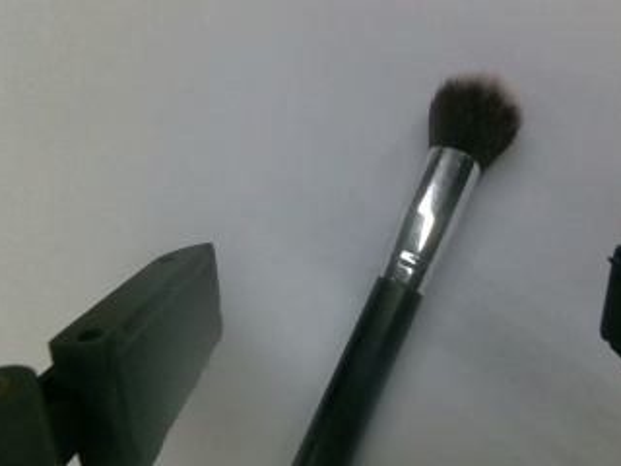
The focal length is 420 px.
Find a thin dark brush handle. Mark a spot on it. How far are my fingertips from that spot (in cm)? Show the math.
Where the fingertips would meet: pixel (405, 257), depth ≈ 11.2 cm
Thin dark brush handle: pixel (371, 352), depth ≈ 13.2 cm
Ahead = object depth - fingertip depth = 13.2 - 11.2 = 2.0 cm
Right of the fingertips ≈ -0.9 cm
Down from the fingertips ≈ 3.1 cm
Straight-line distance = sqrt(ahead^2 + right^2 + down^2) = sqrt(2.0^2 + (-0.9)^2 + 3.1^2) = 3.8 cm
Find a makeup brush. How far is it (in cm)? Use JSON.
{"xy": [474, 107], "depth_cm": 14.6}
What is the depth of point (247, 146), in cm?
17.8
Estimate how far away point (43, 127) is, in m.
0.192
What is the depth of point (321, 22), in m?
0.197
